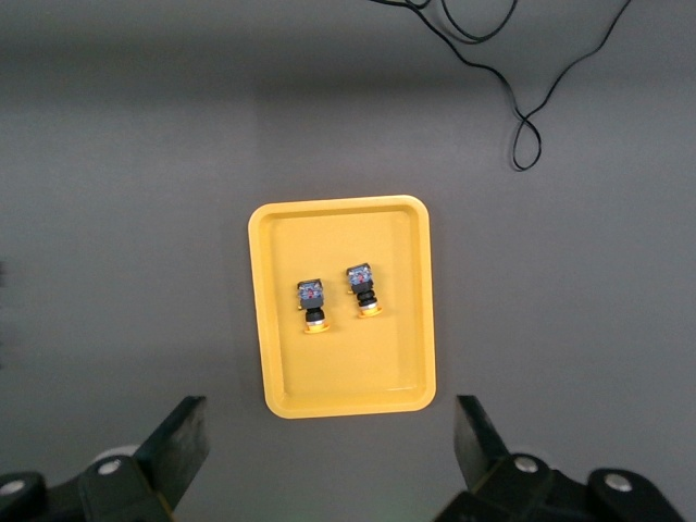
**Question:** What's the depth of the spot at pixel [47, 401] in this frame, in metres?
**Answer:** ~0.689 metres

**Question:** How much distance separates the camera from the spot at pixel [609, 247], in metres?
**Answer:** ~0.651 metres

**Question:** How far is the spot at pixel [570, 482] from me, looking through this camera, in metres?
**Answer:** ~0.107 metres

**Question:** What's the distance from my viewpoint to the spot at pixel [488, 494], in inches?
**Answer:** ~3.5 inches

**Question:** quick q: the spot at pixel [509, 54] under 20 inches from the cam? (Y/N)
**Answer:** N

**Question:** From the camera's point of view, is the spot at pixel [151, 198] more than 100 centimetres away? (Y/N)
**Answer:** N

